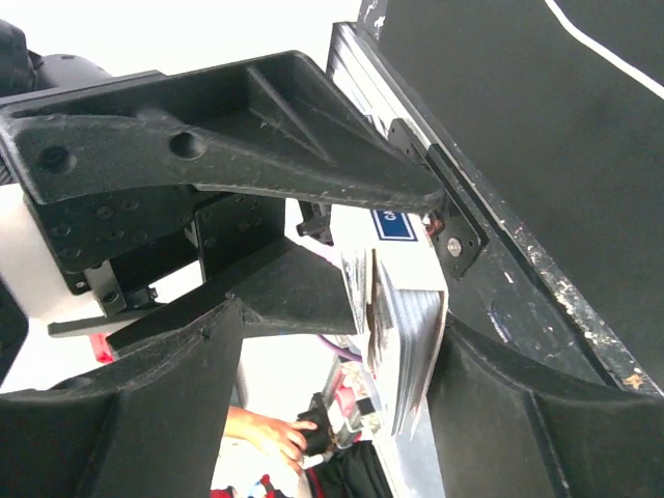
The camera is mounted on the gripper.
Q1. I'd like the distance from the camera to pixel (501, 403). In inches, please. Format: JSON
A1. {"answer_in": 2.9}

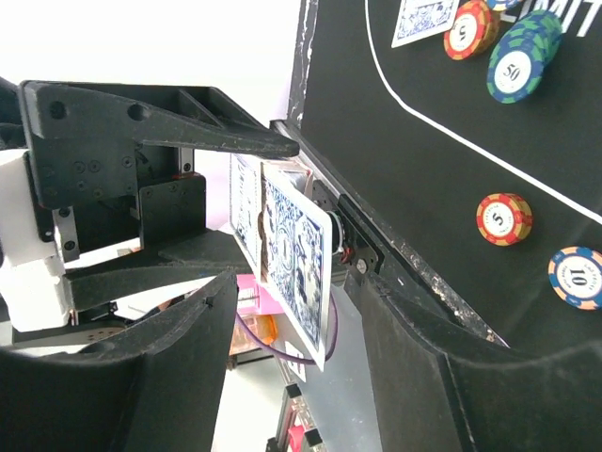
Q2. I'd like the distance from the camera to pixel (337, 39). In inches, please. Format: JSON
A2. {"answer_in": 19.3}

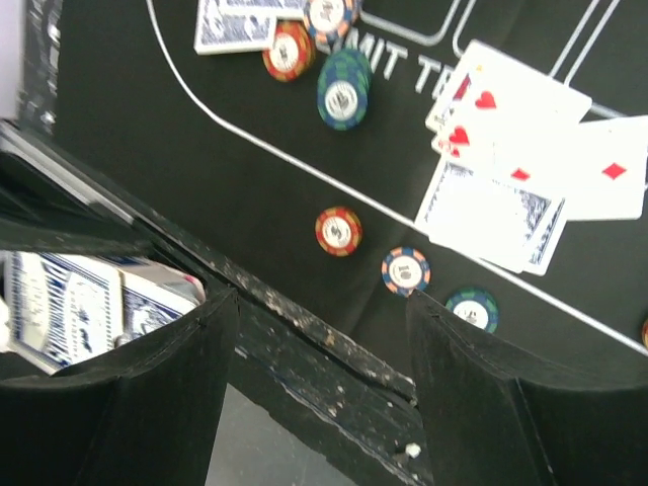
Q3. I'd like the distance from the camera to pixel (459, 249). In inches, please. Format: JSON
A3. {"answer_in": 12.3}

